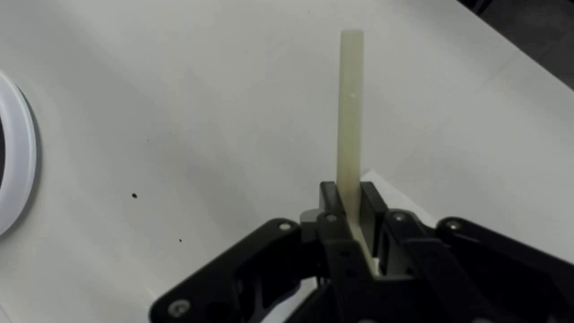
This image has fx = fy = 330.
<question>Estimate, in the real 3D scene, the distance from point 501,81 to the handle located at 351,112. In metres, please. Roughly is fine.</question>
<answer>0.17 metres</answer>
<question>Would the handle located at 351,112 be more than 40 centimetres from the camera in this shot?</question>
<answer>No</answer>
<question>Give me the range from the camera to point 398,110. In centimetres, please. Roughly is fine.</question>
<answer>28 centimetres</answer>
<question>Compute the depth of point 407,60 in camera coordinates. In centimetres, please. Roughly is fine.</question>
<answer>28 centimetres</answer>
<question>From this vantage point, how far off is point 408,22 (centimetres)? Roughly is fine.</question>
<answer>28 centimetres</answer>
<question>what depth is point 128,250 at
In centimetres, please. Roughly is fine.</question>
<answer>36 centimetres</answer>
